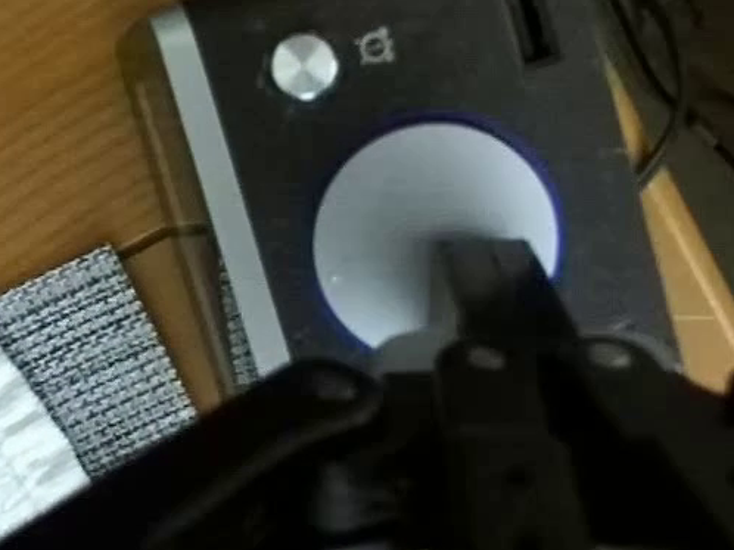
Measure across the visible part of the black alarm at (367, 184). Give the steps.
Real size ≈ 6.6 cm
Opposite edges: (214, 230), (616, 112)
Size in pixels = √((616 − 214)² + (230 − 112)²) = 419 px
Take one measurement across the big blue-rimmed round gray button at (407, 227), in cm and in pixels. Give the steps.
Real size ≈ 3.8 cm
Opposite edges: (315, 272), (532, 168)
Size in pixels = √((532 − 315)² + (272 − 168)²) = 241 px
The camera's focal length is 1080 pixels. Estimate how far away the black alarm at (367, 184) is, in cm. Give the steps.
Depth = focal length × real size ÷ size in pixels = 1080 × 6.6 ÷ 419 = 17.0 cm
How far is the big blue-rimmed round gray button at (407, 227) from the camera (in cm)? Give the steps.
Depth = focal length × real size ÷ size in pixels = 1080 × 3.8 ÷ 241 = 17.0 cm
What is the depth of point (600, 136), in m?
0.17
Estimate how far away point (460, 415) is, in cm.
11.3
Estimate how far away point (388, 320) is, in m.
0.17
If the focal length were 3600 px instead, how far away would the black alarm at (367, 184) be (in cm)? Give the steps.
Depth = focal length × real size ÷ size in pixels = 3600 × 6.6 ÷ 419 = 56.7 cm
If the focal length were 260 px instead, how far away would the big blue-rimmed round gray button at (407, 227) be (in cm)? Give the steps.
Depth = focal length × real size ÷ size in pixels = 260 × 3.8 ÷ 241 = 4.1 cm
